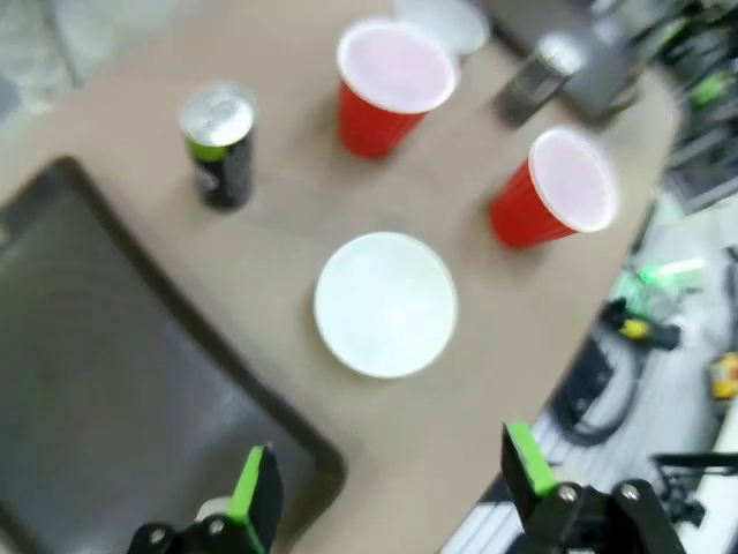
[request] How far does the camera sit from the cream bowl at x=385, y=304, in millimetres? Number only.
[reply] 356
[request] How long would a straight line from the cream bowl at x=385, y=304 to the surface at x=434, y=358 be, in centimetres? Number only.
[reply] 6.5
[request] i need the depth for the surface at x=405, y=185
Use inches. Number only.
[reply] 15.6
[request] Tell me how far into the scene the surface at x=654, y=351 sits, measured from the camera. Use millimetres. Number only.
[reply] 640
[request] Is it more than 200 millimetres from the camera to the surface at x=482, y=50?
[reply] Yes.
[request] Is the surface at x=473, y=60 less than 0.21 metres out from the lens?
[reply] No.
